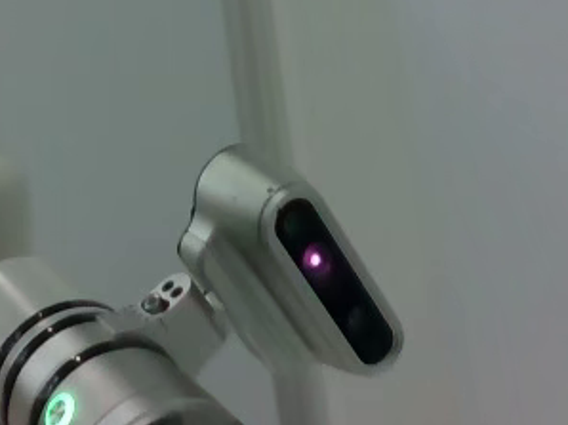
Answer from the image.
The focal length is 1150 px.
(1) What's the distance to the point at column 117, row 115 from the camera position? In feet, please. A rough figure will do. Tell me briefly.
Solution: Around 5 feet.
(2) From the camera, how far is the point at column 157, row 263? In feet, please. A rough figure will do. Tell me briefly.
Solution: 5 feet, roughly.
(3) Let me know the depth of the point at column 225, row 18. In feet, please. A rough figure will do. Tell me briefly.
Solution: Its depth is about 5 feet.
(4) At what distance from the camera does the point at column 450, row 284 appear? In feet, please. A rough figure will do. Tell me briefly.
Solution: Somewhere near 3 feet.
(5) Compare the depth of the point at column 517, row 90 and the point at column 40, row 202. Which is farther? Tell me briefly.
Solution: Looks like the point at column 40, row 202.
(6) What's the range from the camera to the point at column 14, row 71? In feet, please. A rough figure will do. Tell me briefly.
Solution: Estimated at 5 feet.
